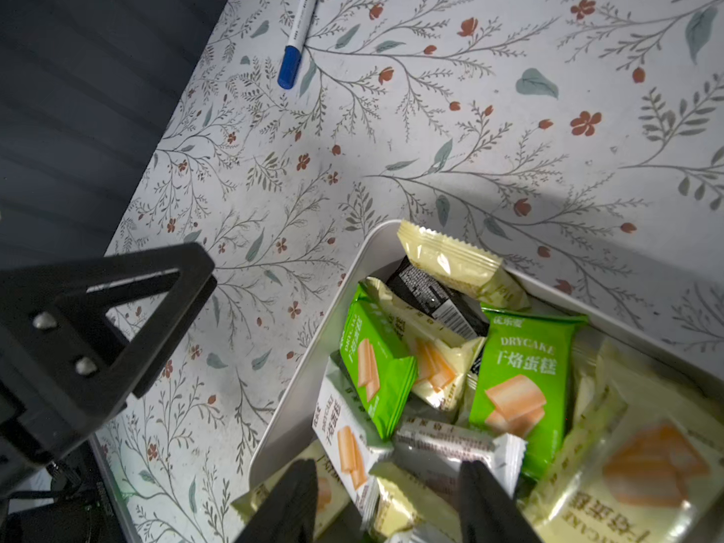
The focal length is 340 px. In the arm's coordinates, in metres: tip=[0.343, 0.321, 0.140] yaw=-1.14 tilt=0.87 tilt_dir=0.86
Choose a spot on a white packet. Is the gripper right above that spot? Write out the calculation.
White packet: pixel (455, 449)
Going straight down, the gripper lands at: (466, 444)
Offset right in the picture ~ -0.005 m
Offset up in the picture ~ -0.002 m
Picture right, in the arm's axes = (cos(yaw), sin(yaw)) = (cos(-1.14), sin(-1.14)) = (0.418, -0.909)
Picture up, in the arm's axes = (-sin(yaw), cos(yaw)) = (0.909, 0.418)
Move = offset right * picture right + offset up * picture up = -0.005 * (0.418, -0.909) + (-0.002) * (0.909, 0.418) = (-0.004, 0.004) m
Target = tip + move = (0.343, 0.321) + (-0.004, 0.004) = (0.339, 0.325) m
Length of the move = sqrt((-0.004)**2 + 0.004**2) = 0.006 m
Lined up (within 0.02 m)? 0.006 < 0.02, so yes
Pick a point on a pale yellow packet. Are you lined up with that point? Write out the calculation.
Pale yellow packet: pixel (449, 258)
Going straight down, the gripper lands at: (466, 444)
Offset right in the picture ~ 0.007 m (as if seen from straight overhead; perspective puts the point's pixel left of the landing spot)
Offset up in the picture ~ 0.078 m
Picture right, in the arm's axes = (cos(yaw), sin(yaw)) = (cos(-1.14), sin(-1.14)) = (0.418, -0.909)
Picture up, in the arm's axes = (-sin(yaw), cos(yaw)) = (0.909, 0.418)
Move = offset right * picture right + offset up * picture up = 0.007 * (0.418, -0.909) + 0.078 * (0.909, 0.418) = (0.074, 0.026) m
Target = tip + move = (0.343, 0.321) + (0.074, 0.026) = (0.417, 0.347) m
Length of the move = sqrt(0.074**2 + 0.026**2) = 0.078 m
Lined up (within 0.02 m)? 0.078 >= 0.02, so no
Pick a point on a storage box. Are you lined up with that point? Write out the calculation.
Storage box: pixel (300, 402)
Going straight down, the gripper lands at: (466, 444)
Offset right in the picture ~ -0.110 m
Offset up in the picture ~ 0.017 m
Picture right, in the arm's axes = (cos(yaw), sin(yaw)) = (cos(-1.14), sin(-1.14)) = (0.418, -0.909)
Picture up, in the arm's axes = (-sin(yaw), cos(yaw)) = (0.909, 0.418)
Move = offset right * picture right + offset up * picture up = -0.110 * (0.418, -0.909) + 0.017 * (0.909, 0.418) = (-0.031, 0.107) m
Target = tip + move = (0.343, 0.321) + (-0.031, 0.107) = (0.312, 0.428) m
Length of the move = sqrt((-0.031)**2 + 0.107**2) = 0.111 m
Lined up (within 0.02 m)? 0.111 >= 0.02, so no
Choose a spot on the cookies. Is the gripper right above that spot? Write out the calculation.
Cookies: pixel (521, 371)
Going straight down, the gripper lands at: (466, 444)
Offset right in the picture ~ 0.028 m
Offset up in the picture ~ 0.033 m
Picture right, in the arm's axes = (cos(yaw), sin(yaw)) = (cos(-1.14), sin(-1.14)) = (0.418, -0.909)
Picture up, in the arm's axes = (-sin(yaw), cos(yaw)) = (0.909, 0.418)
Move = offset right * picture right + offset up * picture up = 0.028 * (0.418, -0.909) + 0.033 * (0.909, 0.418) = (0.042, -0.012) m
Target = tip + move = (0.343, 0.321) + (0.042, -0.012) = (0.385, 0.309) m
Length of the move = sqrt(0.042**2 + (-0.012)**2) = 0.044 m
Lined up (within 0.02 m)? 0.044 >= 0.02, so no
